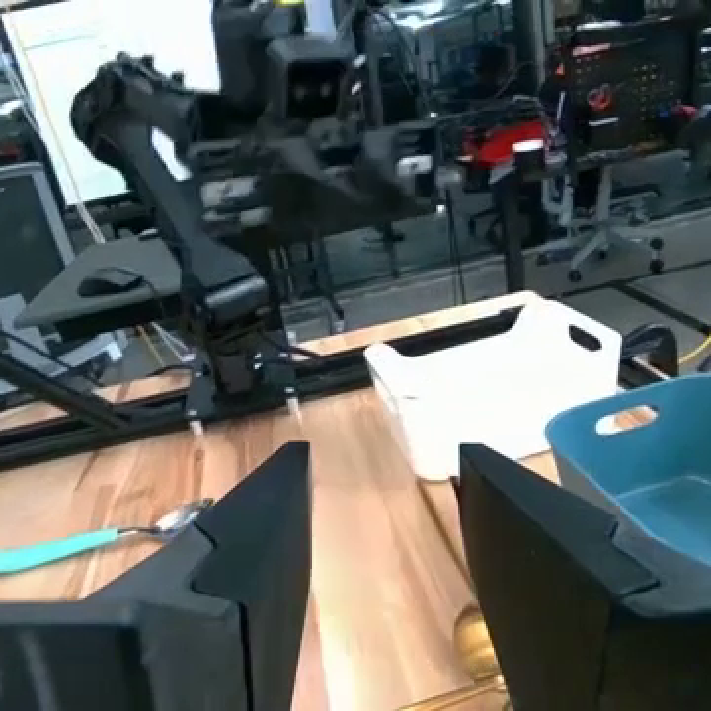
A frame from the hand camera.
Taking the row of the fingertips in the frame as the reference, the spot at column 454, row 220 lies above it.
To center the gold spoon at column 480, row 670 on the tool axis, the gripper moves 71 millimeters right and 231 millimeters down.
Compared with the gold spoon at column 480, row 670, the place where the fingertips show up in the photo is higher.
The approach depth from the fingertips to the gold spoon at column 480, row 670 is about 172 millimeters.
